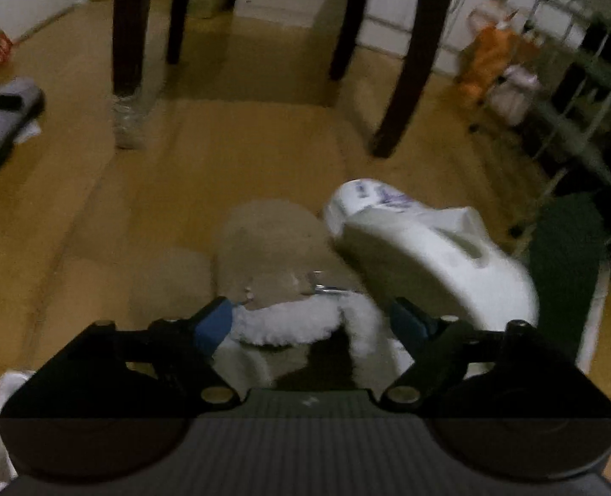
[request] What's the range from the camera to pixel 558,293? Report lengths in cm.
[reply] 21.8 centimetres
[request] What is the distance between the camera and pixel 419,140? Report lengths in cm.
[reply] 60.5 centimetres
[request] how far away is pixel 419,140 from pixel 293,20
Report lengths in cm.
[reply] 78.3 centimetres
[request] how about pixel 293,20, is it farther than 180 centimetres from the camera
(yes/no)
[reply] no
